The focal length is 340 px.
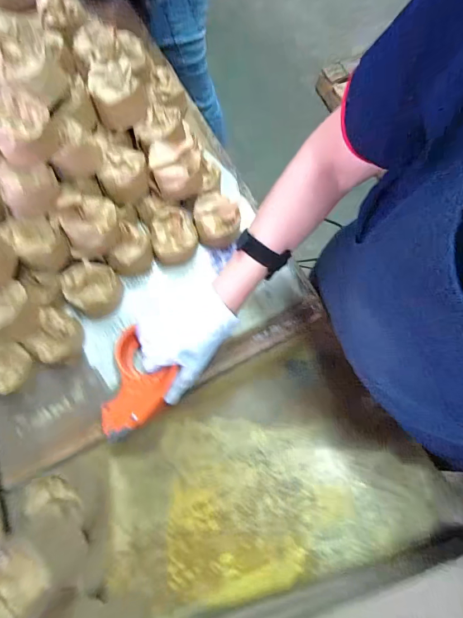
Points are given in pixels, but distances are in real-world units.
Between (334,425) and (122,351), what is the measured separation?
324mm

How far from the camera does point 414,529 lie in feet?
1.494

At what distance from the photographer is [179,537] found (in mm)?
459

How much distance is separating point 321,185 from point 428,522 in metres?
0.449

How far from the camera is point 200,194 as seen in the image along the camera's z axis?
534mm

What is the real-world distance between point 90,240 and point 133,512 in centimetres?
37.5

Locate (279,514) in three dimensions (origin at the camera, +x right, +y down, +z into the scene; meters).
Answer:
(0.064, 0.272, 0.464)

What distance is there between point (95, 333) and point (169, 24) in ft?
2.768

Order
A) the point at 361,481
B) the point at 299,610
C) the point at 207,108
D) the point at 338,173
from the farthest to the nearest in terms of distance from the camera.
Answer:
the point at 207,108 > the point at 361,481 > the point at 299,610 > the point at 338,173

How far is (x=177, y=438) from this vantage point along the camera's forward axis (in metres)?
0.489

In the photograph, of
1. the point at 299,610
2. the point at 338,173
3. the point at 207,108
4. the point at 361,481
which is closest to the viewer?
the point at 338,173

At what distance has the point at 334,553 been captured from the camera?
0.454 m

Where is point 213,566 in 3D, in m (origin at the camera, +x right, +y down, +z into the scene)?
(-0.023, 0.329, 0.450)

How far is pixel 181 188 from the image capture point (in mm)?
499

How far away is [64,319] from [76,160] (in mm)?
229

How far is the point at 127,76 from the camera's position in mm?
469

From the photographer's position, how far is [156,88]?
0.590 m

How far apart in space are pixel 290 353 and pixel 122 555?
0.347 meters

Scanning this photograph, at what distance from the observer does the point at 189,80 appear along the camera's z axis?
3.315ft

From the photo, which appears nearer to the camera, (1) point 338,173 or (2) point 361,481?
(1) point 338,173

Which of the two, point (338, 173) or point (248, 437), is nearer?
point (338, 173)

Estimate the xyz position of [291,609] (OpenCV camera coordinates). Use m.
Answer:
(0.071, 0.350, 0.414)
